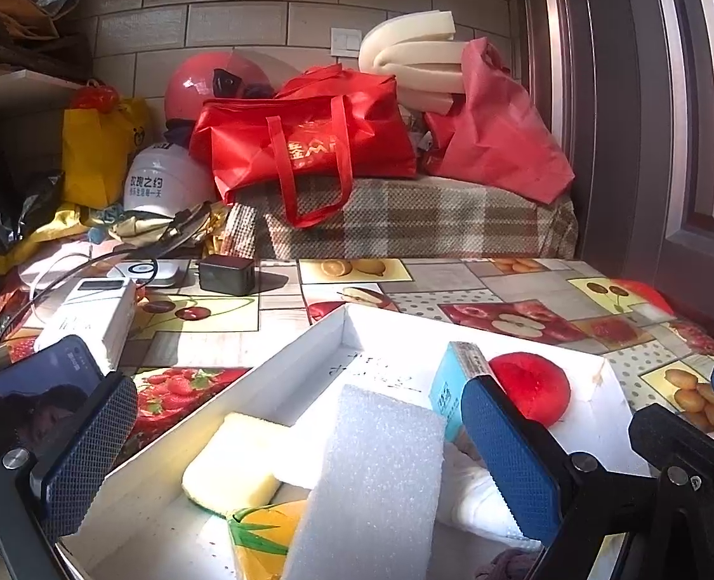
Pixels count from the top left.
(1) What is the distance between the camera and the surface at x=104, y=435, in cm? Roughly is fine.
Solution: Approx. 8 centimetres
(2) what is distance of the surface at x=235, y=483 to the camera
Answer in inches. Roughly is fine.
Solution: Approx. 6 inches
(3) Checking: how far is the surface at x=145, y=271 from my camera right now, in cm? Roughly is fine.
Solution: Approx. 45 centimetres
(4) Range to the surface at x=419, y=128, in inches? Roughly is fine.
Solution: Approx. 34 inches
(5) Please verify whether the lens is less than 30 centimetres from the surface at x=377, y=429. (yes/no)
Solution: Yes
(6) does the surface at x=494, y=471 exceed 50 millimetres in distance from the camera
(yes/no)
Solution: Yes
